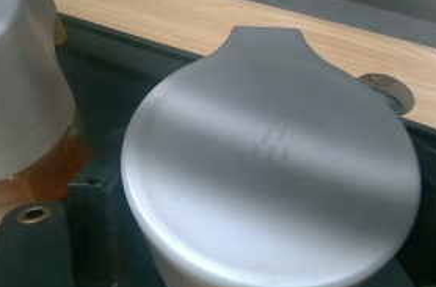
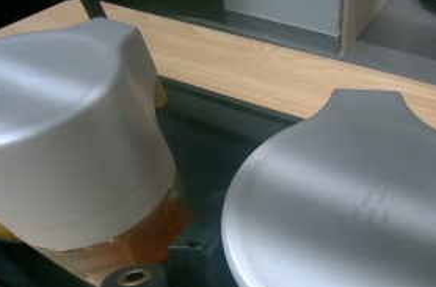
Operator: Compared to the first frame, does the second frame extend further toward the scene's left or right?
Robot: left
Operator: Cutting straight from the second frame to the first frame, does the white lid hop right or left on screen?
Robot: left
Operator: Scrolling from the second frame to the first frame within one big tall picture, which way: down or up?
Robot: down
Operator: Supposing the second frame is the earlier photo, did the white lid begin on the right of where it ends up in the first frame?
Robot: yes
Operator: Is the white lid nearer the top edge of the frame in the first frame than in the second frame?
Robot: yes
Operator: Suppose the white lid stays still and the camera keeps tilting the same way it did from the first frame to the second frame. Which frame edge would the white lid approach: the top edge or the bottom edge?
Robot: the bottom edge
